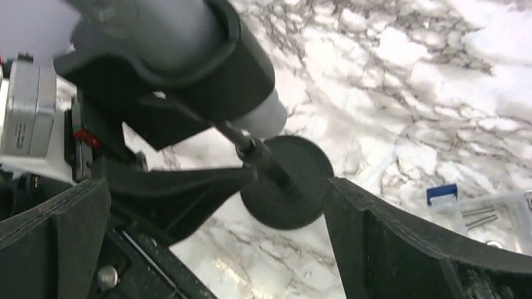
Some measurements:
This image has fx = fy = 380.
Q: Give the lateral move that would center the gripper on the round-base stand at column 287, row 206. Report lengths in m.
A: 0.071 to the right
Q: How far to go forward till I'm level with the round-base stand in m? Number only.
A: 0.135
